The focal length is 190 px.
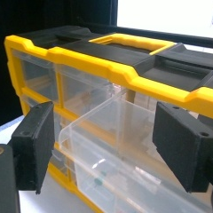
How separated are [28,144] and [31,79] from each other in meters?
0.307

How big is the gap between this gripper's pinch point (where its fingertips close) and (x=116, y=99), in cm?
8.5

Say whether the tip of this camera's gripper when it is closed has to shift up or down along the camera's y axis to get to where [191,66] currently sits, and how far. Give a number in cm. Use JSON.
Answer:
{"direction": "up", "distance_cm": 4.9}

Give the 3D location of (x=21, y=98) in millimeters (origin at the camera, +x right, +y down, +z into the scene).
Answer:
(-180, -16, 392)

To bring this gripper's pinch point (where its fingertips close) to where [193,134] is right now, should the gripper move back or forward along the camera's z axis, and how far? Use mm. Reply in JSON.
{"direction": "back", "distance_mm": 36}

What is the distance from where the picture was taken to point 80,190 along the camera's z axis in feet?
0.625

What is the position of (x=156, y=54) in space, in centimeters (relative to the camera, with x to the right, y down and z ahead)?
(5.9, -6.2, 23.6)

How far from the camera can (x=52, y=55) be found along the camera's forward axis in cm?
25.7

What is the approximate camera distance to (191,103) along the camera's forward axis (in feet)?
0.530

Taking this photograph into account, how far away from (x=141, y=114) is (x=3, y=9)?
1221 mm

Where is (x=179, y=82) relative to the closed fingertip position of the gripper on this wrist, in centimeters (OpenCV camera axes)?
(7.2, -3.0, 8.0)

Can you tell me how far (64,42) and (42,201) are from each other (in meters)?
0.329

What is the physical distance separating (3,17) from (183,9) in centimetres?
117.0

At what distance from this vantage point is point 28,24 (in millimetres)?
1209

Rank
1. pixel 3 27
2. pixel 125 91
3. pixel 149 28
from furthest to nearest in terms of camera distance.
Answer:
pixel 149 28
pixel 3 27
pixel 125 91

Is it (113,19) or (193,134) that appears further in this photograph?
(113,19)

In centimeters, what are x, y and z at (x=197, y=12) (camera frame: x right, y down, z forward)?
(59.8, -62.2, 134.0)

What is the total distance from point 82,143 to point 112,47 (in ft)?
0.531

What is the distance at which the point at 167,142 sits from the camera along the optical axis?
95mm

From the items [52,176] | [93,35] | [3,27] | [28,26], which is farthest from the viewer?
[28,26]

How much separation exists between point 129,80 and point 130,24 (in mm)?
1534

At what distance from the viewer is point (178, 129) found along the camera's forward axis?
86mm

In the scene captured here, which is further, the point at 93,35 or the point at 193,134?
the point at 93,35

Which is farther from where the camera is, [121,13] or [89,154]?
[121,13]

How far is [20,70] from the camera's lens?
1.178ft

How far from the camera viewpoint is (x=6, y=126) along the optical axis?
133.2 cm

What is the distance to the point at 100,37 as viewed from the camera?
32.3 centimetres
